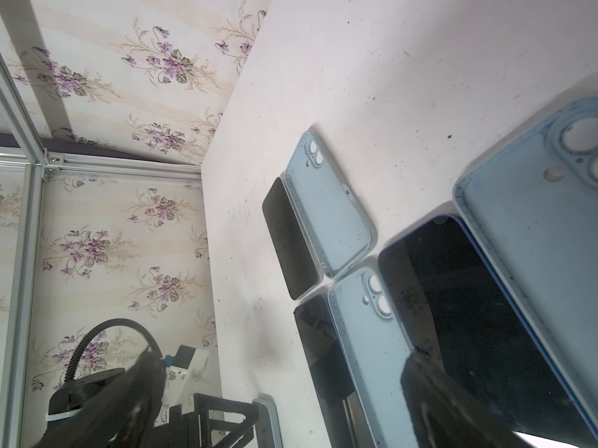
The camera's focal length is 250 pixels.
Distance from camera to point (x=181, y=70): does it exceed 1000 millimetres? Return a boolean.

False

Please compute the straight-line distance between point (x=547, y=342) and point (x=458, y=18). Tell me briefly.

187 millimetres

Distance from point (x=181, y=70) to point (x=563, y=260)? Tell me briefly.

599 millimetres or so.

Estimate the true distance between point (x=402, y=310) and point (x=266, y=276). Tell me briefly.

roughly 243 millimetres

Checking: how far is point (x=458, y=18) from my camera right now? Tell me briefly.

About 172 millimetres.

